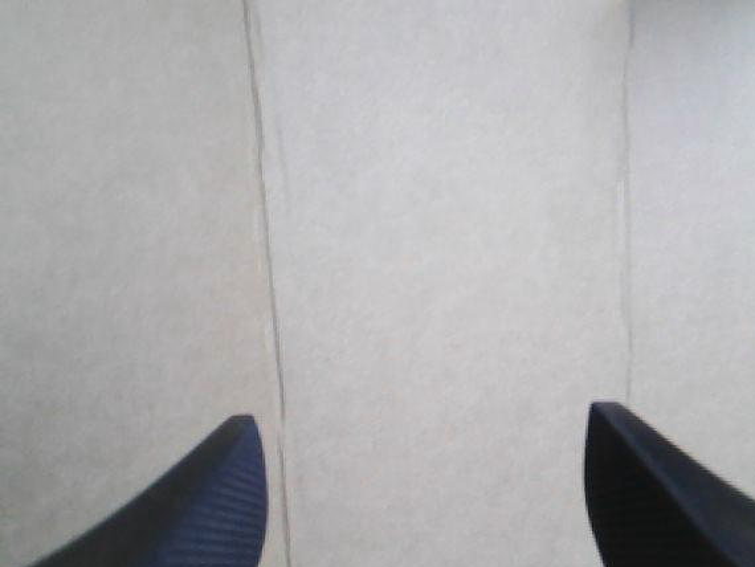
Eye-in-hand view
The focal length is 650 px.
What is the current distance between the fingertips and the board seen at (437, 198) in centimeters?
Answer:
About 16.7 centimeters
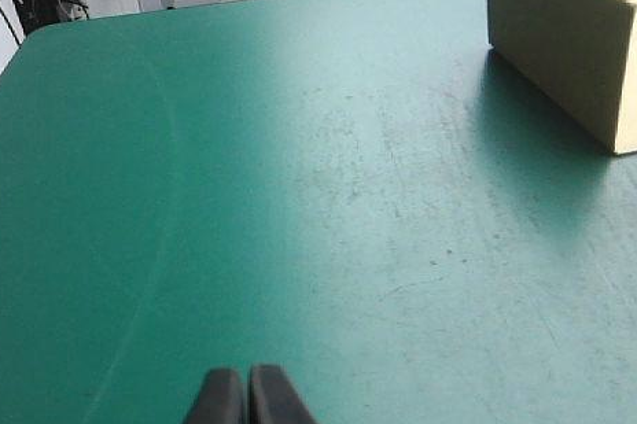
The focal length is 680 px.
What is the current distance between the fingertips and the box seen at (573, 41) in centimeters?
Answer:
About 42.6 centimeters
